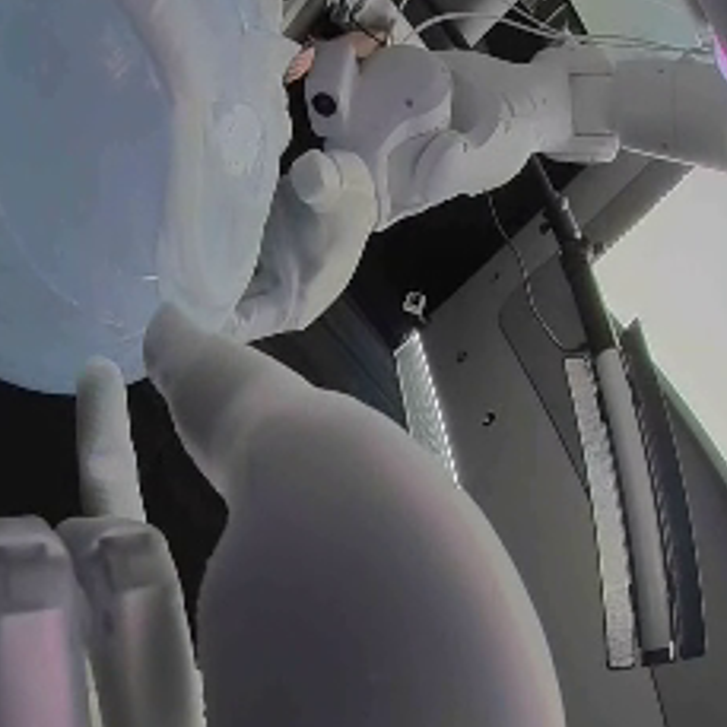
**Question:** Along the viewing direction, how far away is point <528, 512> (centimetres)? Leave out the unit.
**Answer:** 179.3

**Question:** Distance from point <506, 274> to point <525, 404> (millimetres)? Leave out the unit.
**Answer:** 930

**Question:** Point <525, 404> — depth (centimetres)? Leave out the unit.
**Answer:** 215.4

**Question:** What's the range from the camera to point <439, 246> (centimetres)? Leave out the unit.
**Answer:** 300.2

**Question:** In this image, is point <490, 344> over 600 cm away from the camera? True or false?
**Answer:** false

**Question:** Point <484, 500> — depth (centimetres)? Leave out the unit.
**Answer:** 197.1

